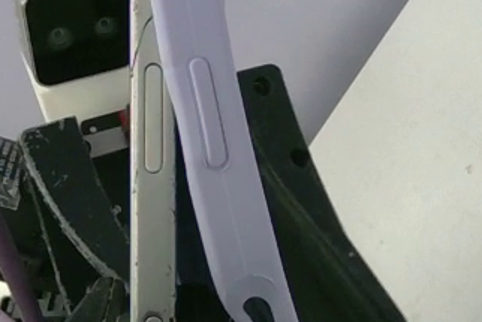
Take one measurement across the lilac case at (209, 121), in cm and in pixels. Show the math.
Real size ≈ 1.2 cm
Endpoints: (181, 128), (245, 114)
Size in the image = √((245 - 181)² + (128 - 114)²) = 66 px
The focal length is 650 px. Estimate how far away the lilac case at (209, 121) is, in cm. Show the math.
Distance from the camera = focal length · real size / size in the image = 650 · 1.2 / 66 = 11.8 cm
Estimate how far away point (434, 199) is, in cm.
52.1
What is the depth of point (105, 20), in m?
0.242
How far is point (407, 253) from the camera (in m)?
0.528
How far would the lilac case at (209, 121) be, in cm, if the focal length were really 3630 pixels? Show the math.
Distance from the camera = focal length · real size / size in the image = 3630 · 1.2 / 66 = 66.0 cm
